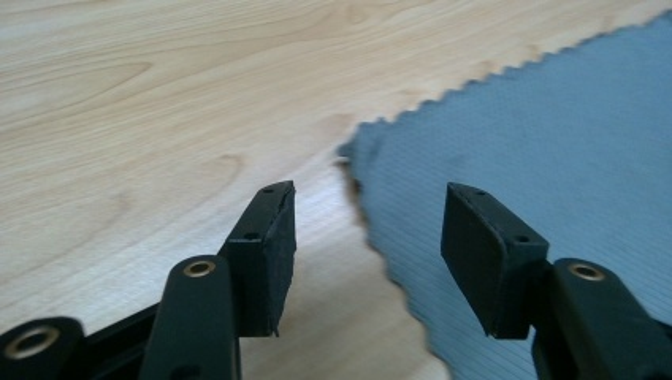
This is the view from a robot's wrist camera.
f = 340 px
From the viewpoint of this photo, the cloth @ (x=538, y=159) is 15 cm away.
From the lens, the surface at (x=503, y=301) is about 7 cm away.
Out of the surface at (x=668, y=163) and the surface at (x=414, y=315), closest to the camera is the surface at (x=414, y=315).
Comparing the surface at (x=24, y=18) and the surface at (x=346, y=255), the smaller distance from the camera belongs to the surface at (x=346, y=255).
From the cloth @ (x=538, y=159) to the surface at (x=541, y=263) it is 10 cm.
